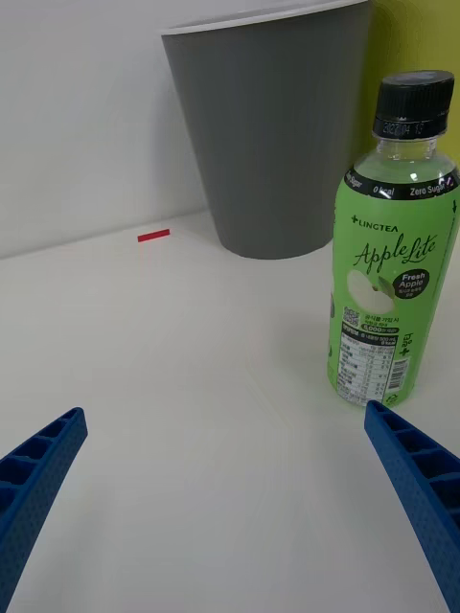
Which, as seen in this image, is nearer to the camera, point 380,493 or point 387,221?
point 387,221

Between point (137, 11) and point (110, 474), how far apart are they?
466 millimetres

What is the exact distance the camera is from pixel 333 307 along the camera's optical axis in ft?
0.780

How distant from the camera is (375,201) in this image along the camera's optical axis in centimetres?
17.6

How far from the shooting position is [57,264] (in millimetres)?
500

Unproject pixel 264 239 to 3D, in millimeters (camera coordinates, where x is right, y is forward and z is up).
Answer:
(40, 422, 77)

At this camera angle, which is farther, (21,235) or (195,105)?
(21,235)

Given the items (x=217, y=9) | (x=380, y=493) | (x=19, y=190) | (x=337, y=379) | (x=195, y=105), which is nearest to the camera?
(x=380, y=493)

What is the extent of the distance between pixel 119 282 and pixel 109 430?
0.207 meters

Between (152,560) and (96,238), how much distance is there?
443 mm

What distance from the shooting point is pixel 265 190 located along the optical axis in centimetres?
37.9

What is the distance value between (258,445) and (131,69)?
43.8 centimetres

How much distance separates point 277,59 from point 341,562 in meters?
0.343

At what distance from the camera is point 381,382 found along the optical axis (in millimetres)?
246

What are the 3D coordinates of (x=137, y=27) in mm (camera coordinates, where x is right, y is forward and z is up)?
(-102, 417, 315)

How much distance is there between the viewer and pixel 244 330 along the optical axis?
1.155 feet

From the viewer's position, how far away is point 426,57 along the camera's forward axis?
1.154 ft

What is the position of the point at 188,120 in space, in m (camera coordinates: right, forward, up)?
(-0.040, 0.373, 0.188)

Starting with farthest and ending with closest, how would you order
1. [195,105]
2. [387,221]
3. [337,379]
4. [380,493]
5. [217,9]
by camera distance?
[217,9]
[195,105]
[337,379]
[380,493]
[387,221]

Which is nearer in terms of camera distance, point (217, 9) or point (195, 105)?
point (195, 105)

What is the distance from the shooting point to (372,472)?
0.231 metres

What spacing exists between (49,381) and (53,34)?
1.215 feet

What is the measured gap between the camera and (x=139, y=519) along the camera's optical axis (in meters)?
0.227
